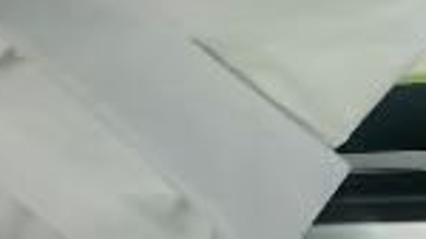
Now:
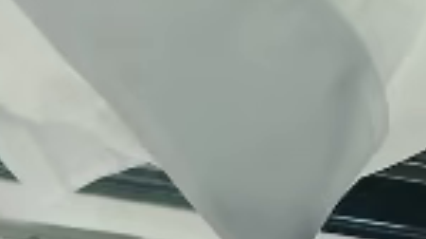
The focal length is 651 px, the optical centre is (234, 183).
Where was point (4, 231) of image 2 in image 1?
out of view
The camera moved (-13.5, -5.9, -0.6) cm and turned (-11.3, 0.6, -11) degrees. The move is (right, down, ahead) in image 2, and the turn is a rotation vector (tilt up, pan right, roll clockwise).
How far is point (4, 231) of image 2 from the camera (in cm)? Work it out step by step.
In image 1: out of view, so can't triangulate
Depth ≈ 43.5 cm
